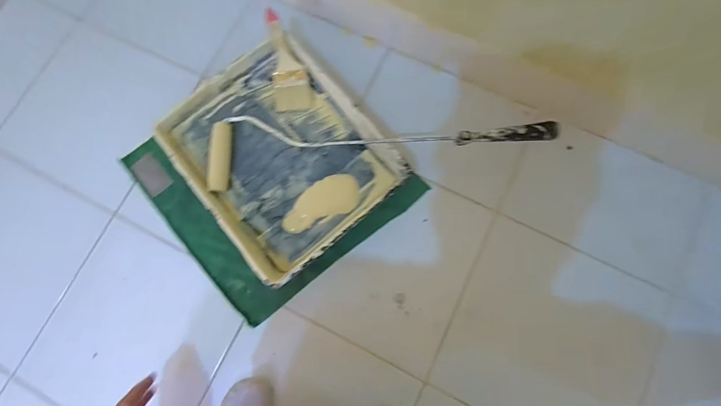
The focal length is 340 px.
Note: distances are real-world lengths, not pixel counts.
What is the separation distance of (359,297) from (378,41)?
0.468m

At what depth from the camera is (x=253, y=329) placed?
0.562m

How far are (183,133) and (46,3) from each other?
40.3cm

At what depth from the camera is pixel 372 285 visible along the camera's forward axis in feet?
1.901

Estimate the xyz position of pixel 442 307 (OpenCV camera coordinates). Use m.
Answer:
(0.131, 0.168, 0.564)

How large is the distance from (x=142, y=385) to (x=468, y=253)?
1.713 feet

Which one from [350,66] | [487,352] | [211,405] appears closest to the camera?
[211,405]

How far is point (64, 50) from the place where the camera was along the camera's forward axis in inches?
25.36

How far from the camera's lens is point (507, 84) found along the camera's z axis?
633mm

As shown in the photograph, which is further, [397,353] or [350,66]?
[350,66]

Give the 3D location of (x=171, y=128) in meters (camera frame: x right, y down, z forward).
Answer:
(-0.321, -0.126, 0.568)

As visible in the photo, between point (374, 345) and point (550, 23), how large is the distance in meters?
0.599

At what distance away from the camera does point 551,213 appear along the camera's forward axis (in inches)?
22.78

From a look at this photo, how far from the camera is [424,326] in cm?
56.1

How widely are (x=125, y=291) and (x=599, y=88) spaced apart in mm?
832

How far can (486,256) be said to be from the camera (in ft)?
2.052

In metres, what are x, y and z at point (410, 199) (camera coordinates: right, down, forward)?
(0.085, -0.007, 0.597)

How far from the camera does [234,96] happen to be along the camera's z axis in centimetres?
59.0

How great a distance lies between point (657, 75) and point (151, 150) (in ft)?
2.582

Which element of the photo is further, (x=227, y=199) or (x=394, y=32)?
(x=394, y=32)

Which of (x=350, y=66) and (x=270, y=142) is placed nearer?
(x=270, y=142)

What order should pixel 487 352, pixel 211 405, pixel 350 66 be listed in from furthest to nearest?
1. pixel 350 66
2. pixel 487 352
3. pixel 211 405

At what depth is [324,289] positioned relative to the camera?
577 millimetres
